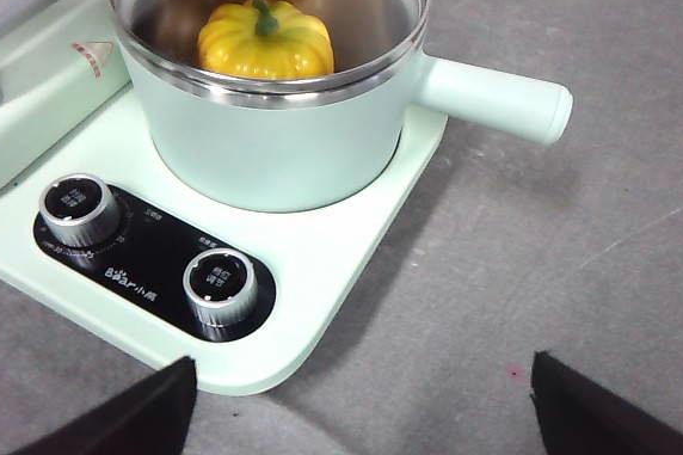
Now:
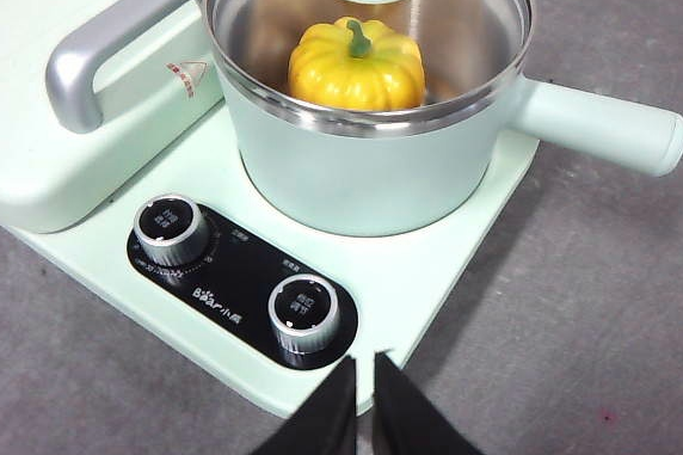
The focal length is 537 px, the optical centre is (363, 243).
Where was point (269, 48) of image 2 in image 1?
[176, 28]
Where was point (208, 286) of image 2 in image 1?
[121, 265]
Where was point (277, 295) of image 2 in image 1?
[192, 270]
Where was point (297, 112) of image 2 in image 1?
[206, 85]
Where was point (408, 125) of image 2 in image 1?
[316, 96]
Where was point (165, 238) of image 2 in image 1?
[73, 217]
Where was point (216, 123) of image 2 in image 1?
[125, 104]
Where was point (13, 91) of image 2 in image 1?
out of view
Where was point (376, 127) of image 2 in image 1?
[285, 97]
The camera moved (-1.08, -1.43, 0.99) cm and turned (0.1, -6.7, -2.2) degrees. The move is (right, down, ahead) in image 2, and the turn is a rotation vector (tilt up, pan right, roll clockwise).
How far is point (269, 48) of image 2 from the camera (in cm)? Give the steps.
Same point in image 1: (176, 28)
Lens distortion: small
Without the rotation = (176, 28) rotated by (-0.1, 6.7, 2.2) degrees = (252, 30)
Parallax in y = 30 - 48 = -18 px
Pixels from centre = 30 - 243 = -213 px
Depth = (focal length · move down - pixels from centre · move ahead) / parallax = (537 · (-1.43) - (-213) · 0.99) / (-18) = (-767.91 - (-210.87)) / (-18) = -557.04 / (-18) = 30.9 cm
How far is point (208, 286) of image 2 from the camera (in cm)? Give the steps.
Same point in image 1: (121, 265)
Lens distortion: small
Without the rotation = (121, 265) rotated by (-0.1, 6.7, 2.2) degrees = (192, 257)
Parallax in y = 257 - 286 = -29 px
Pixels from centre = 257 - 243 = 14 px
Depth = (focal length · move down - pixels from centre · move ahead) / parallax = (537 · (-1.43) - 14 · 0.99) / (-29) = (-767.91 - 13.86) / (-29) = -781.77 / (-29) = 27.0 cm
